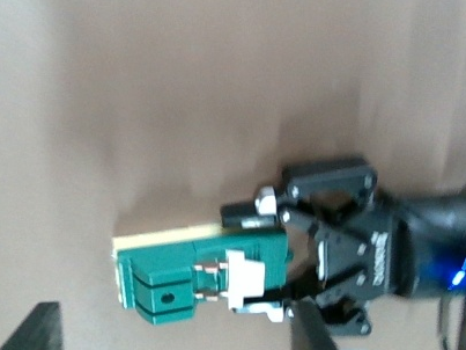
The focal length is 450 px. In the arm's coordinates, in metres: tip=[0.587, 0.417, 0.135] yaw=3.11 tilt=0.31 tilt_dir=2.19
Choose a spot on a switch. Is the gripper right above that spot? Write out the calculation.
Switch: at (191, 283)
Where the gripper would land: (143, 169)
Offset right in the picture ≈ 0.023 m
Offset up in the picture ≈ -0.063 m
Picture right, in the arm's axes = (cos(yaw), sin(yaw)) = (cos(3.11), sin(3.11)) = (-1.000, 0.032)
Picture up, in the arm's axes = (-sin(yaw), cos(yaw)) = (-0.032, -1.000)
Move = offset right × picture right + offset up × picture up = 0.023 × (-1.000, 0.032) + (-0.063) × (-0.032, -1.000) = (-0.021, 0.064) m
Goal = tip + move = (0.587, 0.417) + (-0.021, 0.064) = (0.566, 0.481) m
Distance to move = √((-0.021)² + 0.064²) = 0.067 m
Lined up (within 0.02 m)? 0.067 ≥ 0.02, so no
